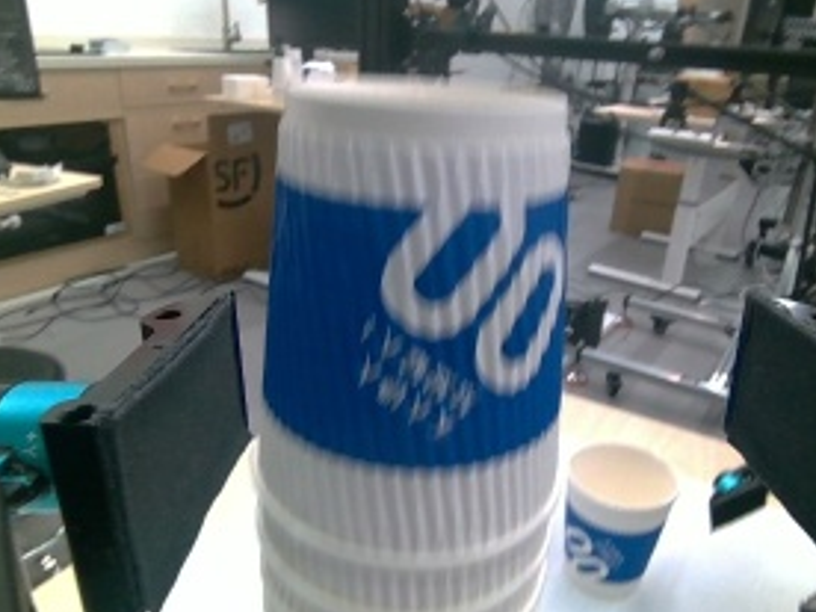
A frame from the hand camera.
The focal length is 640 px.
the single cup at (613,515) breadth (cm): 6.6
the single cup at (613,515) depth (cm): 42.4
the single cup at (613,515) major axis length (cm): 9.7
